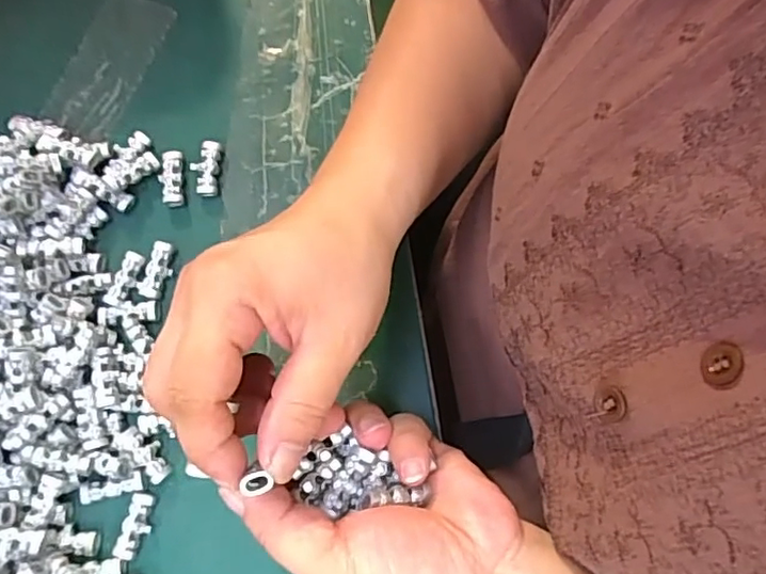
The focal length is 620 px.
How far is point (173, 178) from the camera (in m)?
0.33
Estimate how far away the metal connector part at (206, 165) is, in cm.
34.0
